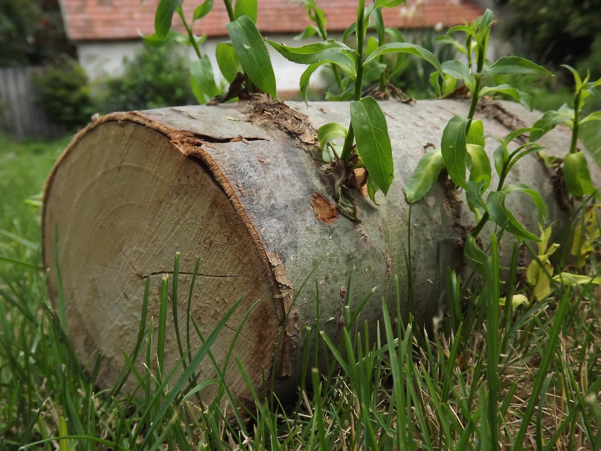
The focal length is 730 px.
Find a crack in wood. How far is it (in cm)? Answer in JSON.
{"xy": [190, 274], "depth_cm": 54.2}
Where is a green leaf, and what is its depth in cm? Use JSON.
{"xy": [373, 141], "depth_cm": 50.2}
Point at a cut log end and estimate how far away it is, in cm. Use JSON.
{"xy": [142, 240], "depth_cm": 57.2}
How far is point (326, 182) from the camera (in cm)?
53.4
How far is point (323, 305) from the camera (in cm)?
51.1
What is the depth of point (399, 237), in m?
0.551
